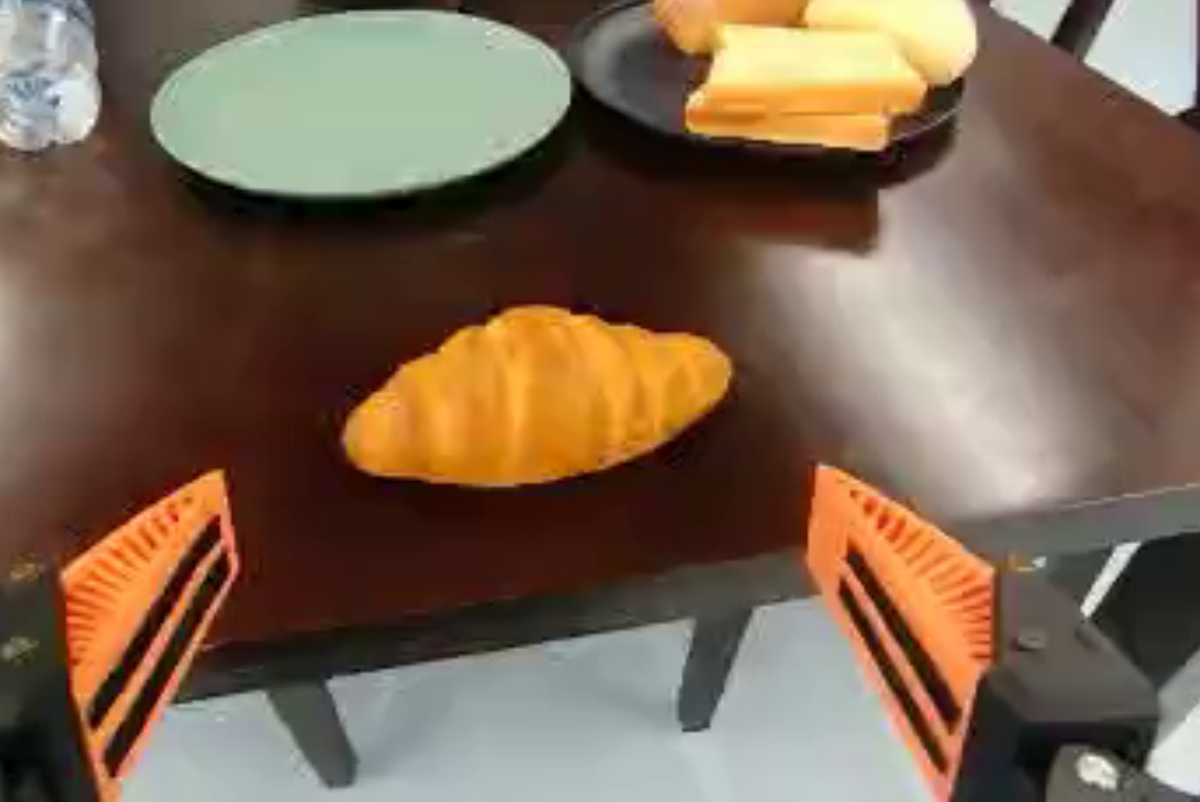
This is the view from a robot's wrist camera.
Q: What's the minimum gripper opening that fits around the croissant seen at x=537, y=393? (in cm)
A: 6.1 cm
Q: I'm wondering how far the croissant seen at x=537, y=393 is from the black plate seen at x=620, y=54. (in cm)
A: 37.5 cm
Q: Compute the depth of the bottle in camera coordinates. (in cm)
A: 47.2 cm
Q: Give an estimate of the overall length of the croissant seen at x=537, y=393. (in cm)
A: 13.0 cm
